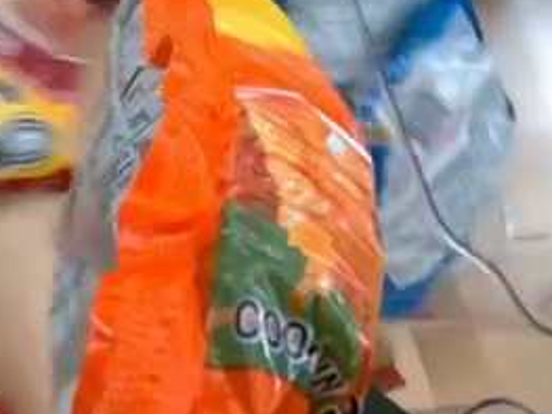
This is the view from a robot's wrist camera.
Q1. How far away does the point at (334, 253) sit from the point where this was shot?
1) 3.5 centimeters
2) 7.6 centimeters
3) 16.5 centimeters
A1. 2

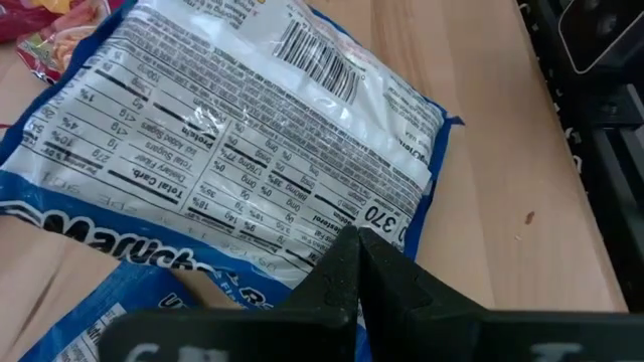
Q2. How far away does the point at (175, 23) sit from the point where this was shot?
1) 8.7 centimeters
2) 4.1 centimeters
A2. 1

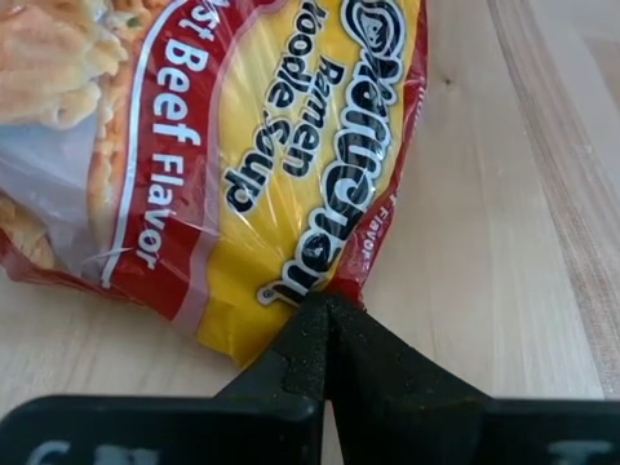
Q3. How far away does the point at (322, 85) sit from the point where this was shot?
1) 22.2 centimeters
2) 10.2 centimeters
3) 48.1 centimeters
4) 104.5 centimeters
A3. 2

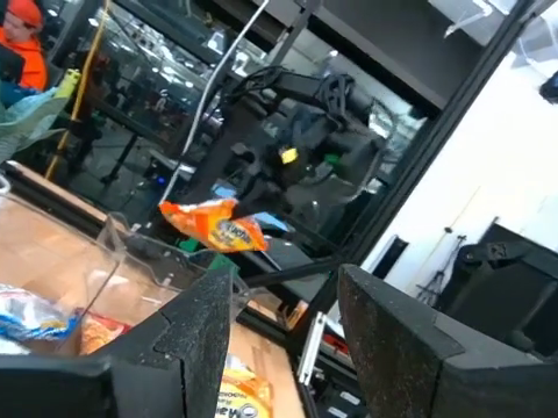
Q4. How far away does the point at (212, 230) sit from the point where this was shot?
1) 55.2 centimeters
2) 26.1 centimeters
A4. 1

